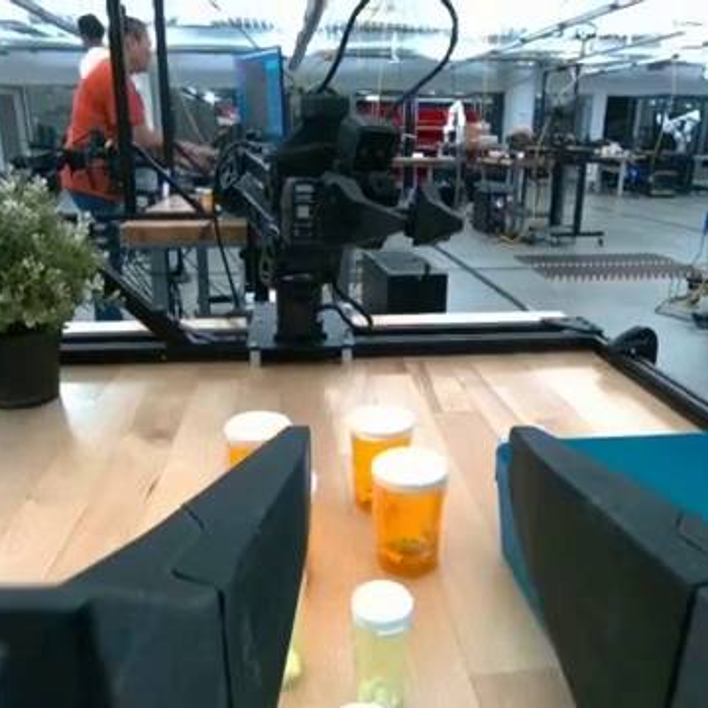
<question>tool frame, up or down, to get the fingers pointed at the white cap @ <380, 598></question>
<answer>Down.</answer>
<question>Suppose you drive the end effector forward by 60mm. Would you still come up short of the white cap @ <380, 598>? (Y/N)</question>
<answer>Y.</answer>
